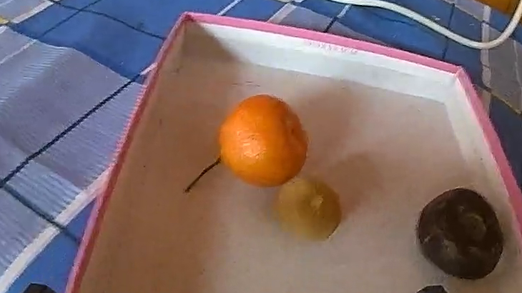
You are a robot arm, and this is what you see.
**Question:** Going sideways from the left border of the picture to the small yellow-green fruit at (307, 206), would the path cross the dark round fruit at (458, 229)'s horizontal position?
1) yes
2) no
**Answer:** 2)

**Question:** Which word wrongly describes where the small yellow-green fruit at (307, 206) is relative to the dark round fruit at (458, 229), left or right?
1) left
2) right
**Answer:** 2)

